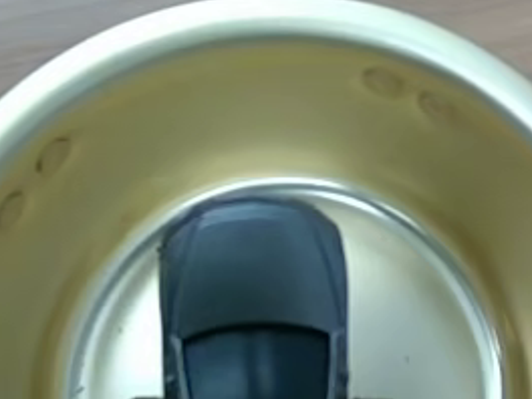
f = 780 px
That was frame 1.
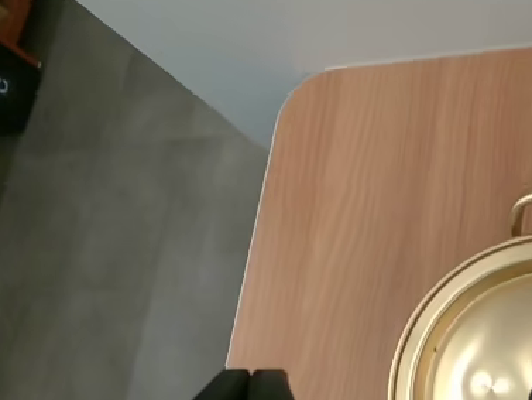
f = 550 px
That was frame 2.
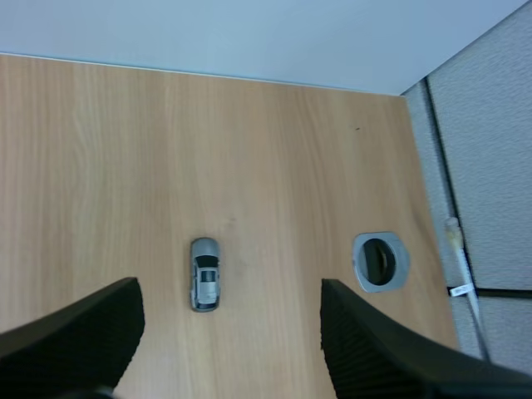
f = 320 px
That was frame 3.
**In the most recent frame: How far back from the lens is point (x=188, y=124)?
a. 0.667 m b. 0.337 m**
b

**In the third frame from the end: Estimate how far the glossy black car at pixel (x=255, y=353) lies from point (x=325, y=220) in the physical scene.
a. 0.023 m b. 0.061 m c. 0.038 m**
a

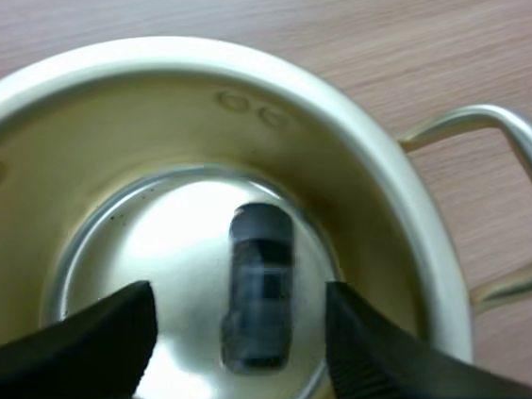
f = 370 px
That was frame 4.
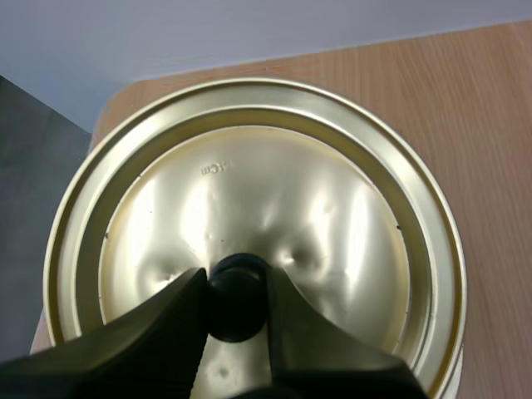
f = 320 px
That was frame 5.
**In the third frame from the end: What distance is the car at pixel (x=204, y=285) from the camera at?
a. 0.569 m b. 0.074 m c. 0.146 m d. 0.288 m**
d

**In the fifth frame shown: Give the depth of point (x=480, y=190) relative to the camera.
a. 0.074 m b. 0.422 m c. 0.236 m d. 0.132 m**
c

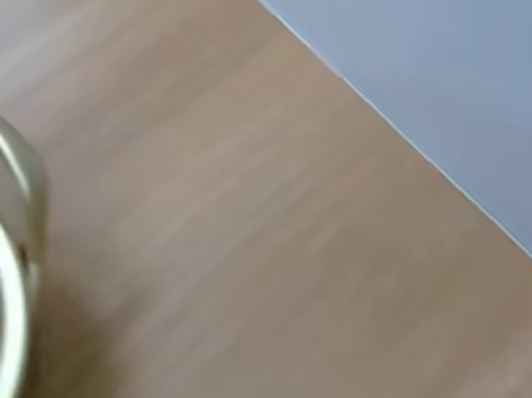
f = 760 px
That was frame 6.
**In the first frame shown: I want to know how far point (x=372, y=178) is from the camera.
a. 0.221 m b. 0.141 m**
a

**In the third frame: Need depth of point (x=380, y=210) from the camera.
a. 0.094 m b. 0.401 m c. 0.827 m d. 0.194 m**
b

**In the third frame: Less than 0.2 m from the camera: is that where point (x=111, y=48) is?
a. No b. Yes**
a

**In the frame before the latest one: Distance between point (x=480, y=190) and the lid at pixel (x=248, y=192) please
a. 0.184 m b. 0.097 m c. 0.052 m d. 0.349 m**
a

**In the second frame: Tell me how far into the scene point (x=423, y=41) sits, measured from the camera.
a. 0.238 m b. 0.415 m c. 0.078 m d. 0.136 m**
b

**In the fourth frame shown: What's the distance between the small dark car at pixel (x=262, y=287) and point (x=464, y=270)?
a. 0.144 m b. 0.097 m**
b

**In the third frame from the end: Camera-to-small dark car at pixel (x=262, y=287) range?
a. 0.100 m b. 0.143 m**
b

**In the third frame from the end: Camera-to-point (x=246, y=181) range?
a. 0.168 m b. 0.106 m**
a

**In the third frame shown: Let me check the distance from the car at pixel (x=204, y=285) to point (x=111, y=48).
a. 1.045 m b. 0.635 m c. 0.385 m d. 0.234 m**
d

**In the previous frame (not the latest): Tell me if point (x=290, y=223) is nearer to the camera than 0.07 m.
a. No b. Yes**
a

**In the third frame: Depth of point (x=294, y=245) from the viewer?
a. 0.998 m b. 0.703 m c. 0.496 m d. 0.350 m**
d

